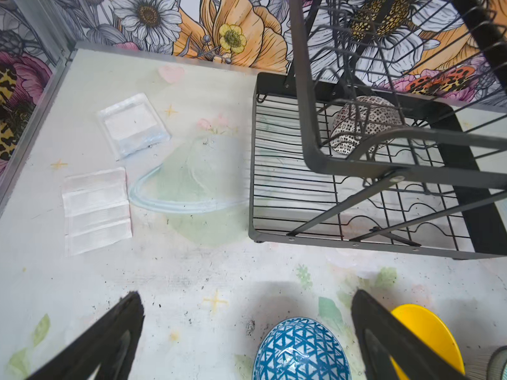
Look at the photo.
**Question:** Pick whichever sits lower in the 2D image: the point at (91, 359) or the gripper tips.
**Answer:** the point at (91, 359)

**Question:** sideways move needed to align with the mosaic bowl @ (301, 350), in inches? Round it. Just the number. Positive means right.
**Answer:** 3

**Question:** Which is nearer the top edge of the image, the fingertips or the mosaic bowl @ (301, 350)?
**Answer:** the fingertips

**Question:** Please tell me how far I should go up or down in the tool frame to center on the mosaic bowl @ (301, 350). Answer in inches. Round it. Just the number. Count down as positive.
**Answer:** 9

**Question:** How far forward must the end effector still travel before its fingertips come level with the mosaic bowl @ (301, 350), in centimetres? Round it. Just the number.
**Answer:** 10

